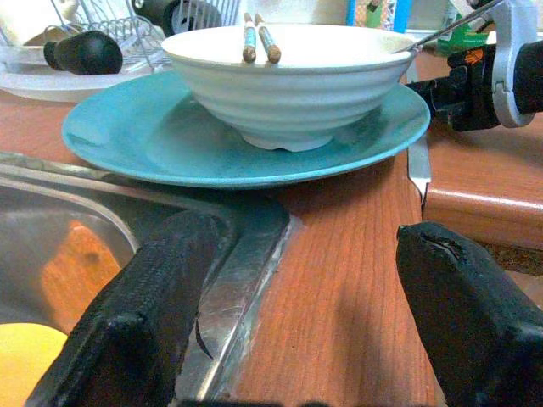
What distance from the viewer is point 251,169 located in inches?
8.33

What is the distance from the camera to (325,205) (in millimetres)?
191

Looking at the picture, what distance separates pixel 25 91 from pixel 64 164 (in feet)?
0.604

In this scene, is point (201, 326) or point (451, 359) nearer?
point (451, 359)

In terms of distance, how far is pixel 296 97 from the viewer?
16.6 centimetres

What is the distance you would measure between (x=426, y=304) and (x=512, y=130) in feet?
0.892

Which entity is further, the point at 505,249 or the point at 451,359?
the point at 505,249

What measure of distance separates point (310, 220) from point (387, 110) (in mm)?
115

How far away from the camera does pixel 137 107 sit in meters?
0.253

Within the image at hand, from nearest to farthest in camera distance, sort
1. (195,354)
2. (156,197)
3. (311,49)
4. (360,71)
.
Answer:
1. (195,354)
2. (360,71)
3. (156,197)
4. (311,49)

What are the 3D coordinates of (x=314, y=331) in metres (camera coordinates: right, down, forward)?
(0.015, 0.048, 0.127)

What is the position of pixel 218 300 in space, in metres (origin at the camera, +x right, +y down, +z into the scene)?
(-0.022, 0.038, 0.131)

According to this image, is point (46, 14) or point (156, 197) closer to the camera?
point (156, 197)

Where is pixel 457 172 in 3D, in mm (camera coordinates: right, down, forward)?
(124, -21, 230)

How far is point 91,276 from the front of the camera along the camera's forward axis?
0.219 meters

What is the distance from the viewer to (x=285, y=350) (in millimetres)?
120

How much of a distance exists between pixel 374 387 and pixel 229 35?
0.247m

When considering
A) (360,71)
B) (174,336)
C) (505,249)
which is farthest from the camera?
(505,249)

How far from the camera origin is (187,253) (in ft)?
0.256

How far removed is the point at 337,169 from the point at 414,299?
73 mm

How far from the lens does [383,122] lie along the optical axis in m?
0.236

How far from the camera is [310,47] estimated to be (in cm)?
26.1

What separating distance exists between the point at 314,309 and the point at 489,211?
142 mm
